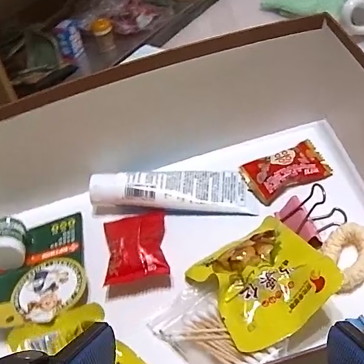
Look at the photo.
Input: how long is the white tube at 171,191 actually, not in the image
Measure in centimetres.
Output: 13.3
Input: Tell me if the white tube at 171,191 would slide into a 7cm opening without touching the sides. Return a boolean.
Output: True
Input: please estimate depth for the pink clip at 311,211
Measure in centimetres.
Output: 38.3
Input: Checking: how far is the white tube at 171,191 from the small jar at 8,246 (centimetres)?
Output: 14.1
